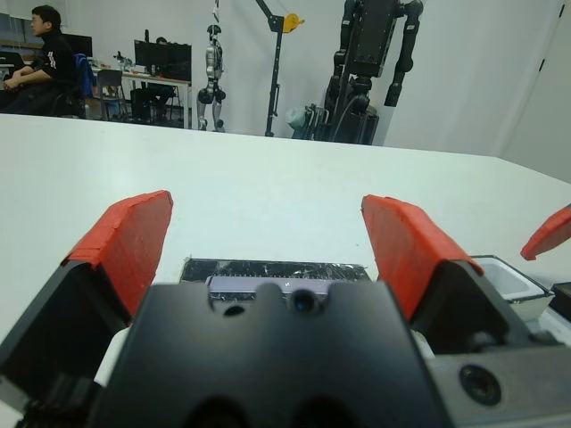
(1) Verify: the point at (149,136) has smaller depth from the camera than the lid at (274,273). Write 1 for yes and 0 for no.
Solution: 0
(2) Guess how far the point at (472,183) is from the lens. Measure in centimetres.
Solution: ~46.5 centimetres.
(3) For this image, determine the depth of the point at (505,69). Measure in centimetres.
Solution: ~205.1 centimetres.
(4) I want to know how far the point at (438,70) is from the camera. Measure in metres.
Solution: ~2.064 metres.
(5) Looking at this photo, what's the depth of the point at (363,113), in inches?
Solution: ~57.9 inches.
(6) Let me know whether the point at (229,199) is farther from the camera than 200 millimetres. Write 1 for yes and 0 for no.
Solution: 1
